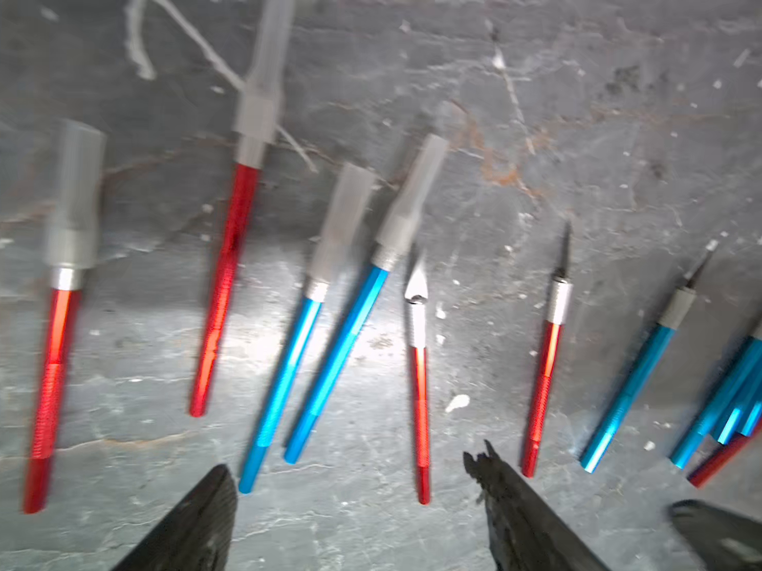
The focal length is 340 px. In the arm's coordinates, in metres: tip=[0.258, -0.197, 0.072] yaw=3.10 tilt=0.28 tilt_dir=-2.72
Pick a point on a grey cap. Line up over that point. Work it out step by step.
Grey cap: at (72, 220)
Going straight down, the gripper lands at: (327, 374)
Error right in the picture ≈ -0.077 m
Error up in the picture ≈ 0.064 m
Picture right, in the arm's axes = (cos(yaw), sin(yaw)) = (cos(3.10), sin(3.10)) = (-0.999, 0.042)
Picture up, in the arm's axes = (-sin(yaw), cos(yaw)) = (-0.042, -0.999)
Move = error right × picture right + error up × picture up = -0.077 × (-0.999, 0.042) + 0.064 × (-0.042, -0.999) = (0.074, -0.067) m
Target = tip + move = (0.258, -0.197) + (0.074, -0.067) = (0.332, -0.264) m
Distance to move = √(0.074² + (-0.067)²) = 0.100 m
Lined up already (within 0.02 m)? 0.100 ≥ 0.02, so no
